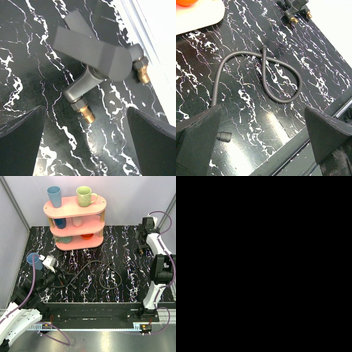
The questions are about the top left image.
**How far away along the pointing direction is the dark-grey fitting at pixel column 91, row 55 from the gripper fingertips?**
5.8cm

